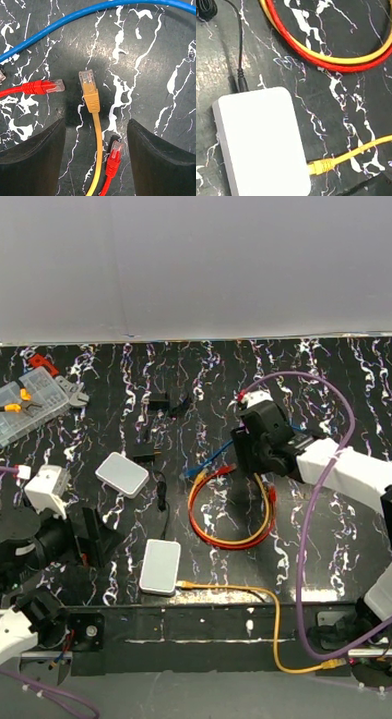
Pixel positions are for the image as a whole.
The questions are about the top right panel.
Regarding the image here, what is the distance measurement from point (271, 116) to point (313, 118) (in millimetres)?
62

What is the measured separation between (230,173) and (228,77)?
0.297ft

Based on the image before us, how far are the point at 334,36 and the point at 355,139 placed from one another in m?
0.113

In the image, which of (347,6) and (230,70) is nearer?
(230,70)

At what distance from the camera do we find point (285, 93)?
0.357 m

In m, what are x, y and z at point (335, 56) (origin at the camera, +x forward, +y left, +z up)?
(0.420, -0.043, 0.043)

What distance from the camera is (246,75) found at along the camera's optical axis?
1.208 feet

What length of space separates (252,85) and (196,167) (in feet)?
0.310

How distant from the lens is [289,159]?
0.344 meters

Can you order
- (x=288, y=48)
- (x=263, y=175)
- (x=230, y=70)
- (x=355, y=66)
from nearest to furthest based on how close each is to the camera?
(x=263, y=175) → (x=230, y=70) → (x=288, y=48) → (x=355, y=66)

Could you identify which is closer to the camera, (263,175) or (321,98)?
(263,175)

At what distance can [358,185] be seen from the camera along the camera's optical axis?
407 millimetres

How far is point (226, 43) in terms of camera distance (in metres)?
0.365

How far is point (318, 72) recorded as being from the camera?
1.331ft

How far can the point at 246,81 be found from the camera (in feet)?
1.204

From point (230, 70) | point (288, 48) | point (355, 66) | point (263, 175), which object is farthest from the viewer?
point (355, 66)

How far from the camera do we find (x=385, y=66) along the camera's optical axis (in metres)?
0.449

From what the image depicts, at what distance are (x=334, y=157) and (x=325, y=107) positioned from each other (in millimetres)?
52

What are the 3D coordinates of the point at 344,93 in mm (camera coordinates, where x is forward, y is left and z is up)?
(416, -53, 4)

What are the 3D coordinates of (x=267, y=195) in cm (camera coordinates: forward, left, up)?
(32.8, 2.3, -8.5)

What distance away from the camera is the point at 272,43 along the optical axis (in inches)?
15.25

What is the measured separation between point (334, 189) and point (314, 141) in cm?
5.3
